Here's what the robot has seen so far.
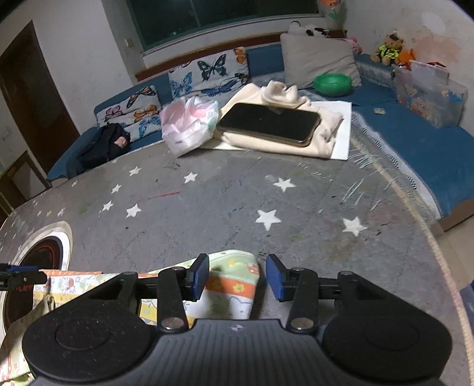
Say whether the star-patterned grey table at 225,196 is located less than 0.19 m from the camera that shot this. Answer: No
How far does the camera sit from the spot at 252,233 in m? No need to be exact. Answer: 0.22 m
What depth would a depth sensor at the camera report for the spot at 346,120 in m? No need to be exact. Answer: 0.33 m
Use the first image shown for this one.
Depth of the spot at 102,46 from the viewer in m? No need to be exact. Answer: 1.26 m
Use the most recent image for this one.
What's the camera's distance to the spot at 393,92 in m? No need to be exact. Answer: 1.00 m
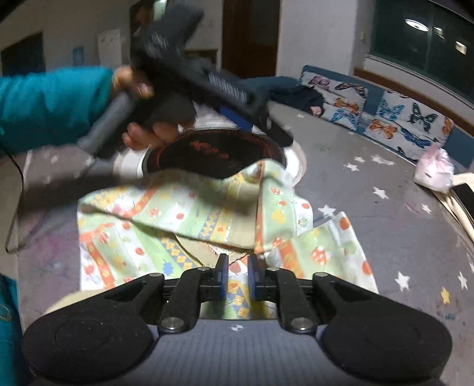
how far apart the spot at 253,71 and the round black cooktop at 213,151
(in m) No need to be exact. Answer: 2.49 m
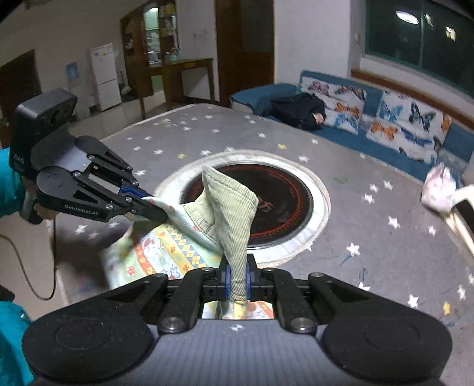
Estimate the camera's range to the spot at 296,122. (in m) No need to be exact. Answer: 1.34 m
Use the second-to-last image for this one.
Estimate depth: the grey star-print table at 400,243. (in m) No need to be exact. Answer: 0.21 m
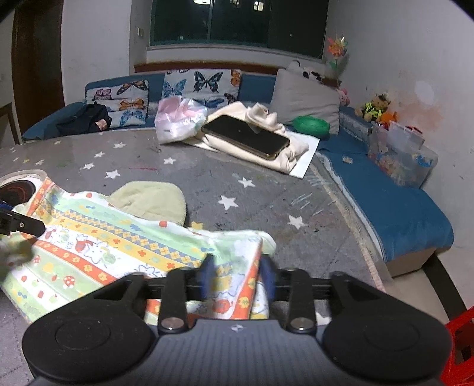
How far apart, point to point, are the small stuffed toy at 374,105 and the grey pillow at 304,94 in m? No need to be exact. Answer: 0.58 m
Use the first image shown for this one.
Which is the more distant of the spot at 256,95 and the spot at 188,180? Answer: The spot at 256,95
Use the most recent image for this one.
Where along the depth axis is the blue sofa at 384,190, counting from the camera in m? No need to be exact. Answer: 0.93 m
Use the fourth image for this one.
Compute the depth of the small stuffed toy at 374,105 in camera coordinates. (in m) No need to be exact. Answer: 1.34 m
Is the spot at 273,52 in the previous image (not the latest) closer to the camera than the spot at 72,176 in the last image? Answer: No
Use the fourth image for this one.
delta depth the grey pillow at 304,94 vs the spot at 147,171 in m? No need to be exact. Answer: 1.23 m
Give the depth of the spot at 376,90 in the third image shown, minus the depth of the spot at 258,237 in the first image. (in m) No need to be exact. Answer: 1.10 m
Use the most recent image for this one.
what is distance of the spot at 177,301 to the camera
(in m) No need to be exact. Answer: 0.07 m
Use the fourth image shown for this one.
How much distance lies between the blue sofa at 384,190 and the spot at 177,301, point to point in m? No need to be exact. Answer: 1.16 m
